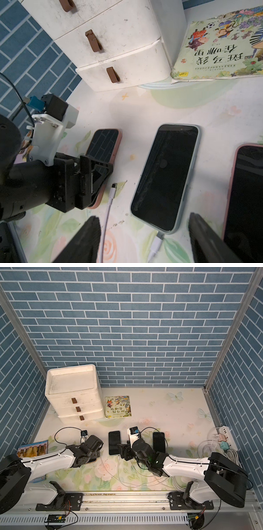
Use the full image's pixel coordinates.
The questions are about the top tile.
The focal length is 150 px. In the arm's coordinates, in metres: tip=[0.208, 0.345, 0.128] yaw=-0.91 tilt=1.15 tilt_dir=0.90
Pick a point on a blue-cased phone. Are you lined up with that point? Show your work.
Blue-cased phone: at (164, 175)
Spot straight below the gripper: (186, 235)
Error right in the picture ≈ -0.018 m
Error up in the picture ≈ 0.071 m
Picture right, in the arm's axes = (cos(yaw), sin(yaw)) = (cos(-0.91), sin(-0.91)) = (0.614, -0.790)
Picture up, in the arm's axes = (-sin(yaw), cos(yaw)) = (0.790, 0.614)
Move = error right * picture right + error up * picture up = -0.018 * (0.614, -0.790) + 0.071 * (0.790, 0.614) = (0.045, 0.058) m
Goal = tip + move = (0.208, 0.345) + (0.045, 0.058) = (0.253, 0.403) m
Length of the move = sqrt(0.045^2 + 0.058^2) = 0.073 m
Lined up (within 0.02 m)? 0.073 >= 0.02, so no
